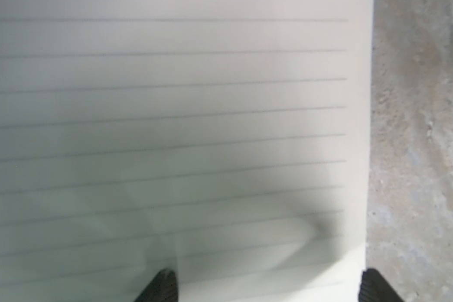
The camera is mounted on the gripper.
pre-approach fingertip alignment for the lined page at (114, 8): left: 4.4 centimeters, up: 7.5 centimeters
viewer distance to the lined page at (114, 8): 8.4 centimeters
